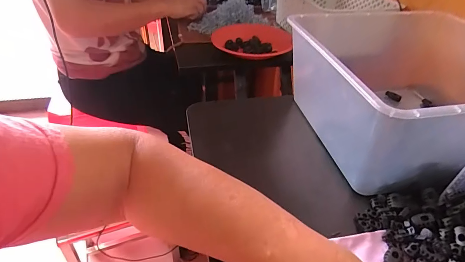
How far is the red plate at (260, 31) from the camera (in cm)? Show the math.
Edges: (210, 40), (291, 40)
Actual size ≈ 20.0 cm
Apparent size = 291 − 210 = 81 px
Focal length ≈ 310 px
Distance = focal length × actual size / apparent size = 310 × 20.0 / 81 = 76.5 cm
